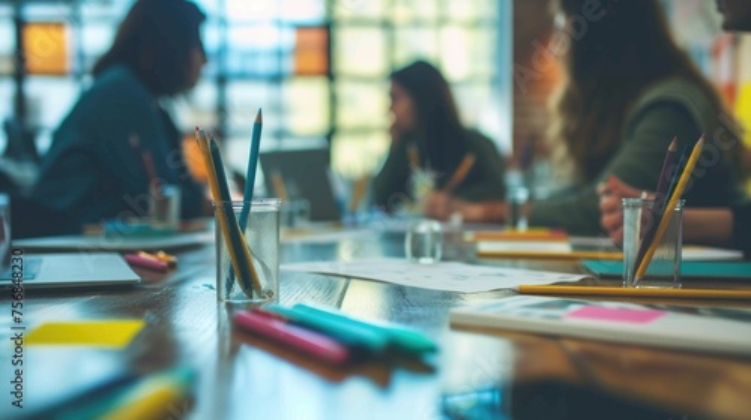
How wide is the blue pencil at 250,182, for grasping purposes?
Answer: 0.008 metres
Distance from camera: which is greater, the document on table at 433,273 or the blue pencil at 250,182?
A. the blue pencil
B. the document on table
Answer: B
What is the longest dimension of the yellow sticky note at 86,333?
A. 0.053 metres
B. 0.020 metres
C. 0.033 metres
D. 0.086 metres
Answer: D
how far between the teal marker at 388,332 and the blue pencil at 250,182
A. 0.192 metres
B. 0.290 metres
Answer: B
From the camera, how far is the yellow pencil at 226,219?
A. 2.127 metres
B. 4.562 metres
C. 0.992 metres
D. 9.785 metres
Answer: C
